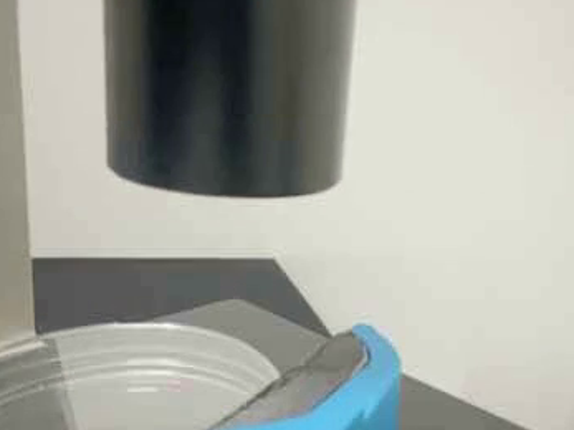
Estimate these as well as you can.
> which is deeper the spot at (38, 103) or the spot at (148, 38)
spot at (38, 103)
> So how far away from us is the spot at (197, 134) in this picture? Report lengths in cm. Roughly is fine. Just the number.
13
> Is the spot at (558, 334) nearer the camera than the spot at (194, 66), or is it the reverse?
spot at (194, 66)
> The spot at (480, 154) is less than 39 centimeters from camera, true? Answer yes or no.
No
